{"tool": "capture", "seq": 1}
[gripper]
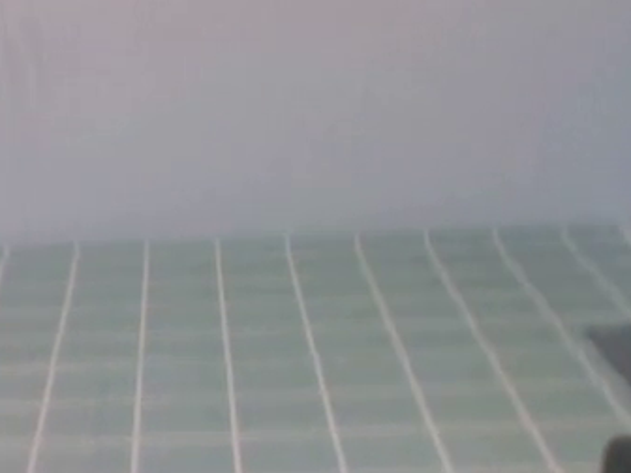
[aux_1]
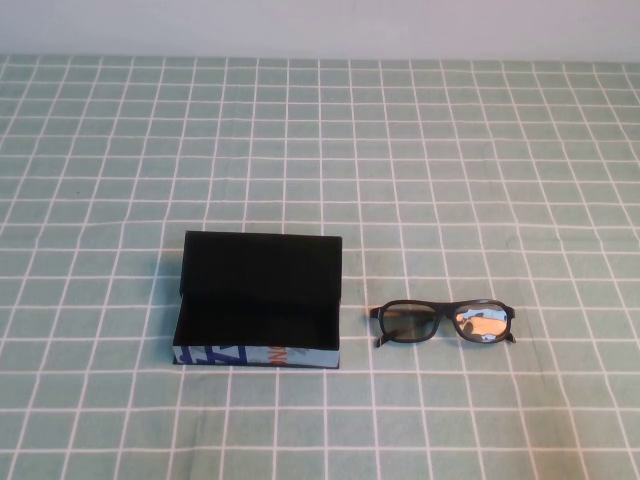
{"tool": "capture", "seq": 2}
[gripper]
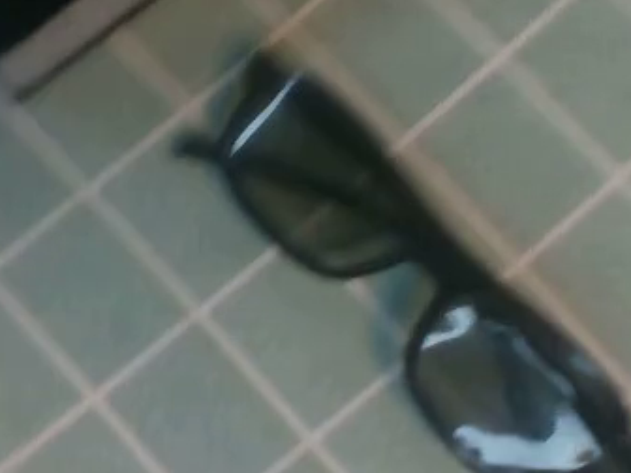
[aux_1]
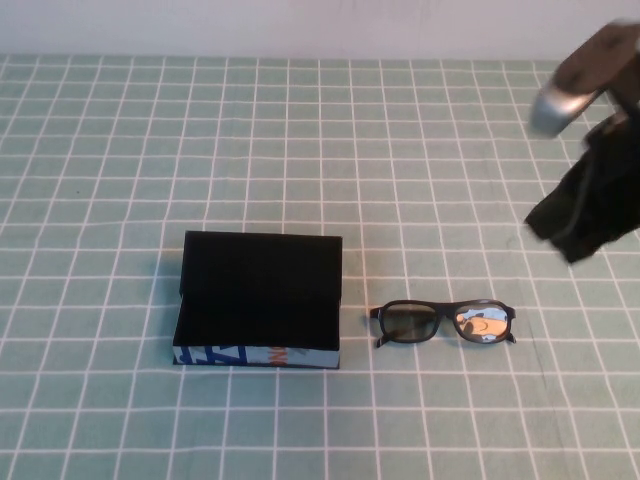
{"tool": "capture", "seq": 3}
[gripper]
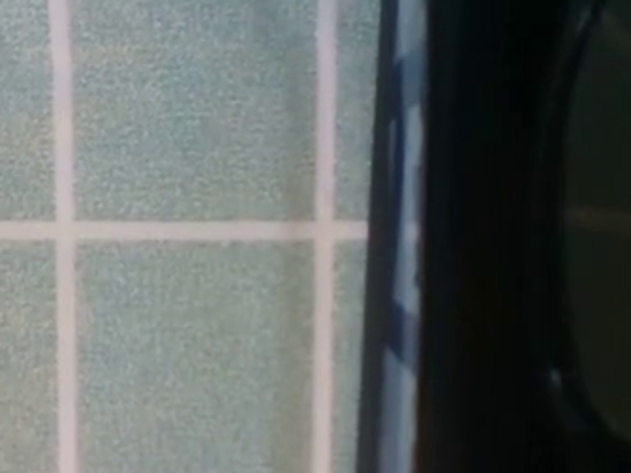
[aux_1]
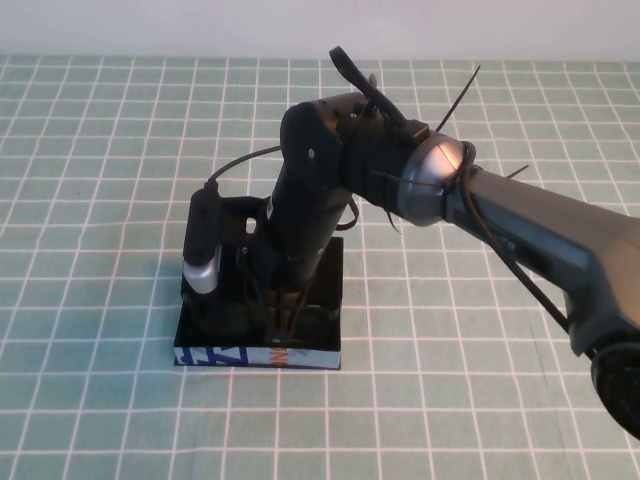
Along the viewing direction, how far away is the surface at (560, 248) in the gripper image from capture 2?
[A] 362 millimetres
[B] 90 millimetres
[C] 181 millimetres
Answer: A
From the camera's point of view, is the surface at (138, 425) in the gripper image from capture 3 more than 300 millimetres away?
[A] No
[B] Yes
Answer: A
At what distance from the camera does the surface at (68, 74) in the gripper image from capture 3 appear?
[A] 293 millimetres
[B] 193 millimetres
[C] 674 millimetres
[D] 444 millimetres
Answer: B
